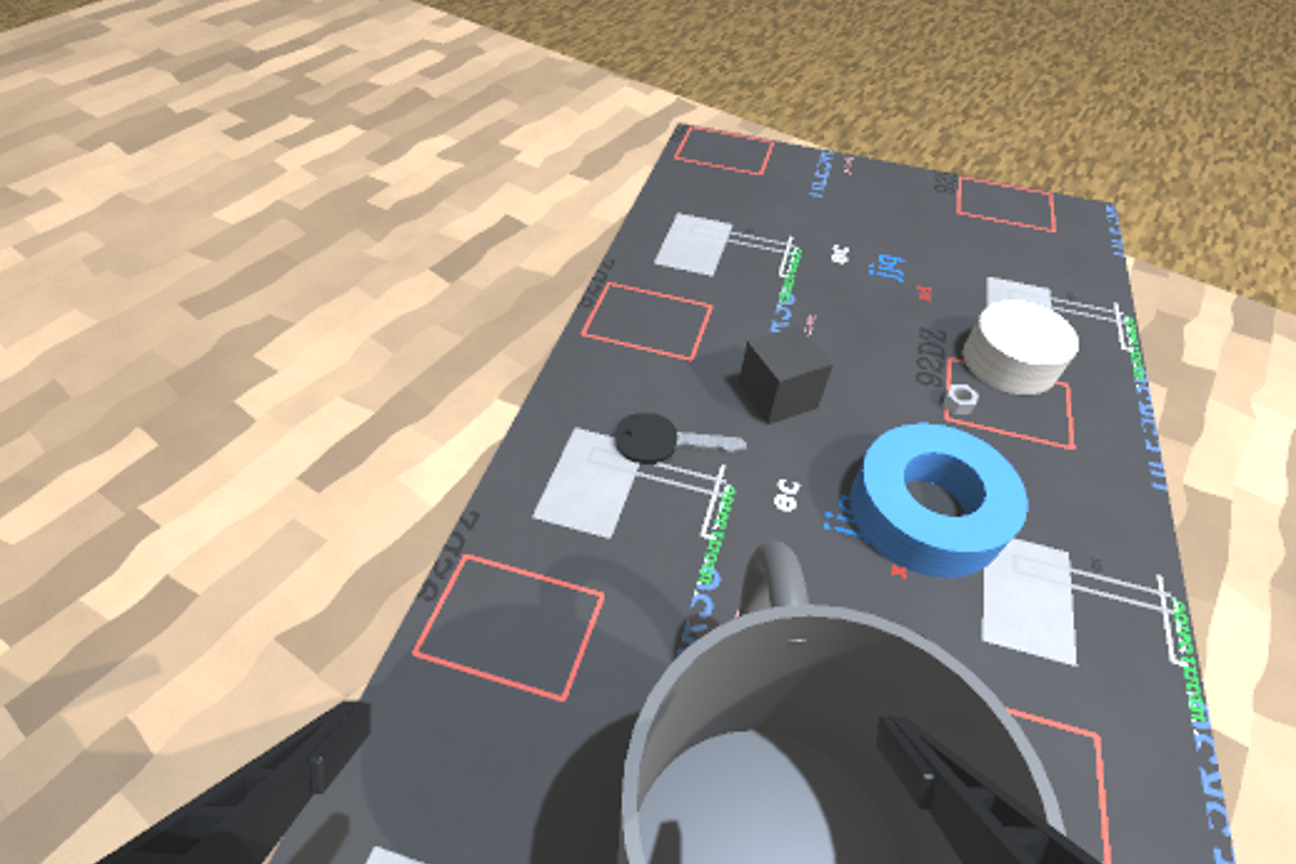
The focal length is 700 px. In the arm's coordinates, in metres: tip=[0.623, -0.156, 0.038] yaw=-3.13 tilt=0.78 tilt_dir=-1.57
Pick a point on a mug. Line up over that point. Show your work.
Mug: pixel (817, 845)
Where the gripper would land if lowered vertically: (618, 846)
Offset right in the image ≈ 0.061 m
Offset up in the image ≈ 0.001 m
Image right, in the arm's axes = (cos(yaw), sin(yaw)) = (cos(-3.13), sin(-3.13)) = (-1.000, -0.012)
Image up, in the arm's axes = (-sin(yaw), cos(yaw)) = (0.012, -1.000)
Move = offset right × image right + offset up × image up = 0.061 × (-1.000, -0.012) + 0.001 × (0.012, -1.000) = (-0.061, -0.002) m
Goal = tip + move = (0.623, -0.156) + (-0.061, -0.002) = (0.562, -0.158) m
Length of the move = √((-0.061)² + (-0.002)²) = 0.061 m
Lined up to begin with (within 0.02 m)? 0.061 ≥ 0.02, so no
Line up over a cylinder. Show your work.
Cylinder: pixel (1020, 348)
Where the gripper would land if lowered vertically: (618, 846)
Offset right in the image ≈ 0.176 m
Offset up in the image ≈ 0.211 m
Image right, in the arm's axes = (cos(yaw), sin(yaw)) = (cos(-3.13), sin(-3.13)) = (-1.000, -0.012)
Image up, in the arm's axes = (-sin(yaw), cos(yaw)) = (0.012, -1.000)
Move = offset right × image right + offset up × image up = 0.176 × (-1.000, -0.012) + 0.211 × (0.012, -1.000) = (-0.173, -0.213) m
Goal = tip + move = (0.623, -0.156) + (-0.173, -0.213) = (0.450, -0.369) m
Length of the move = √((-0.173)² + (-0.213)²) = 0.274 m
Lined up to begin with (within 0.02 m)? 0.274 ≥ 0.02, so no
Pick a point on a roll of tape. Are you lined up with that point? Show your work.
Roll of tape: pixel (957, 475)
Where the gripper would land if lowered vertically: (618, 846)
Offset right in the image ≈ 0.135 m
Offset up in the image ≈ 0.141 m
Image right, in the arm's axes = (cos(yaw), sin(yaw)) = (cos(-3.13), sin(-3.13)) = (-1.000, -0.012)
Image up, in the arm's axes = (-sin(yaw), cos(yaw)) = (0.012, -1.000)
Move = offset right × image right + offset up × image up = 0.135 × (-1.000, -0.012) + 0.141 × (0.012, -1.000) = (-0.133, -0.143) m
Goal = tip + move = (0.623, -0.156) + (-0.133, -0.143) = (0.490, -0.299) m
Length of the move = √((-0.133)² + (-0.143)²) = 0.195 m
Lined up (within 0.02 m)? 0.195 ≥ 0.02, so no
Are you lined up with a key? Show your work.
Key: pixel (662, 440)
Where the gripper would land if lowered vertically: (618, 846)
Offset right in the image ≈ 0.013 m
Offset up in the image ≈ 0.161 m
Image right, in the arm's axes = (cos(yaw), sin(yaw)) = (cos(-3.13), sin(-3.13)) = (-1.000, -0.012)
Image up, in the arm's axes = (-sin(yaw), cos(yaw)) = (0.012, -1.000)
Move = offset right × image right + offset up × image up = 0.013 × (-1.000, -0.012) + 0.161 × (0.012, -1.000) = (-0.011, -0.161) m
Goal = tip + move = (0.623, -0.156) + (-0.011, -0.161) = (0.612, -0.317) m
Length of the move = √((-0.011)² + (-0.161)²) = 0.161 m
Lined up (within 0.02 m)? 0.161 ≥ 0.02, so no
